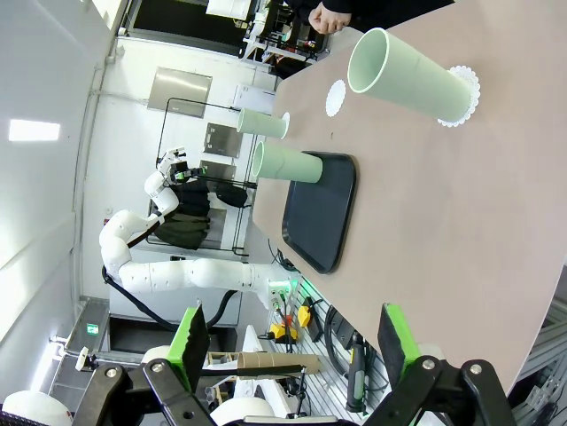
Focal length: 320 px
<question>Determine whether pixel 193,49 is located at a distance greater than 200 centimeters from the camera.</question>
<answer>yep</answer>
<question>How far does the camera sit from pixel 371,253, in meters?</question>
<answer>Roughly 0.559 meters from the viewpoint.</answer>
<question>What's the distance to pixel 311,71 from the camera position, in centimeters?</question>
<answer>Maybe 93.1 centimeters.</answer>
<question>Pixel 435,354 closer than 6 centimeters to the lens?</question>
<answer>nope</answer>
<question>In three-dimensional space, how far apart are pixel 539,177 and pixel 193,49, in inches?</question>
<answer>The distance is about 187.0 inches.</answer>
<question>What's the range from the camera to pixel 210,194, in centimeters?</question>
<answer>Somewhere near 457.0 centimeters.</answer>
